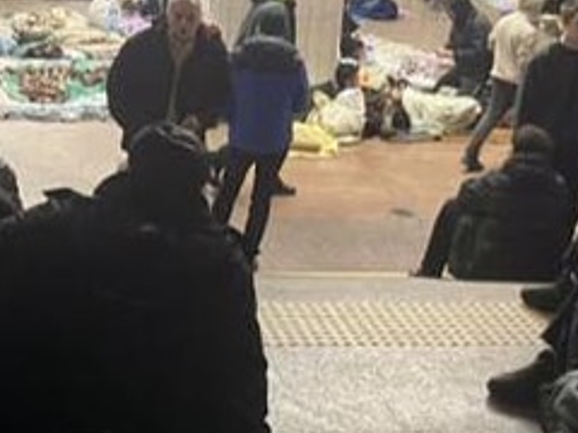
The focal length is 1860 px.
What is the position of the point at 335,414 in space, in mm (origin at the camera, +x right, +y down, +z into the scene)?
(160, 679, 6379)

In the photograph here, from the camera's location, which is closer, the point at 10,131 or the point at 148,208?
the point at 148,208

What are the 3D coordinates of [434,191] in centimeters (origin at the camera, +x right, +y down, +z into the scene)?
(93, -16, 1195)

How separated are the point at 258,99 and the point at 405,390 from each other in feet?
10.5

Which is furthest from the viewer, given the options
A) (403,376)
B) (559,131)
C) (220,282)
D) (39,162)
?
(39,162)

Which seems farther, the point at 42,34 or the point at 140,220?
the point at 42,34

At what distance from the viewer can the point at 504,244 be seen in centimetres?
851

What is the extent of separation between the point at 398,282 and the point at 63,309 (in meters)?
4.64

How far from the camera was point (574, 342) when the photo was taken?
6.31m

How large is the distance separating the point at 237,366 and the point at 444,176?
860 centimetres

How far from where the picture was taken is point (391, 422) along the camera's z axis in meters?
6.35

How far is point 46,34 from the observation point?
15092mm

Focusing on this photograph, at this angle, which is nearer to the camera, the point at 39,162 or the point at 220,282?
the point at 220,282

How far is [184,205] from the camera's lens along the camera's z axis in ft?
12.6

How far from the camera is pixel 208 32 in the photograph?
30.1 ft

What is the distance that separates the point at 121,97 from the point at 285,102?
2.92 ft

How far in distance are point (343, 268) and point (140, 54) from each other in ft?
5.66

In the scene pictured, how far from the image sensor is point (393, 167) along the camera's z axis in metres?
12.5

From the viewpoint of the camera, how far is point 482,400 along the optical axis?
261 inches

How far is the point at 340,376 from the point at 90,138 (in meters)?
6.11

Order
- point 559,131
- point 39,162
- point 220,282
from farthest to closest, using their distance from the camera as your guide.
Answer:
point 39,162
point 559,131
point 220,282

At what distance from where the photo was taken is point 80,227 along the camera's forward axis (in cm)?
381

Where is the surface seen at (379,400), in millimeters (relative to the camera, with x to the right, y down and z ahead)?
(317, 648, 6569)
